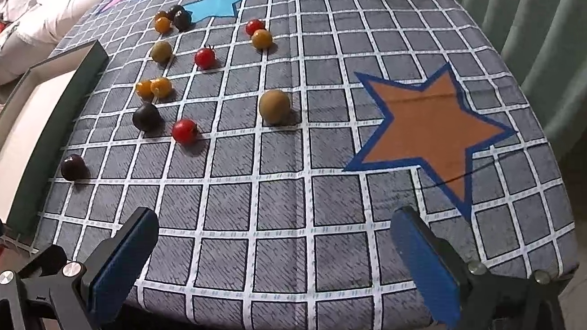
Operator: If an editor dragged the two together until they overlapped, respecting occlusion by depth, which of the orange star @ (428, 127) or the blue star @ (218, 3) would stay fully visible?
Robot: the orange star
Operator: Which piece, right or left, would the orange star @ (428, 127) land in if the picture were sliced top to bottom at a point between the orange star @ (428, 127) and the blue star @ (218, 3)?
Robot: right
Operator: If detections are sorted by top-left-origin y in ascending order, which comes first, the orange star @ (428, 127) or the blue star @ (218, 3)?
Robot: the blue star
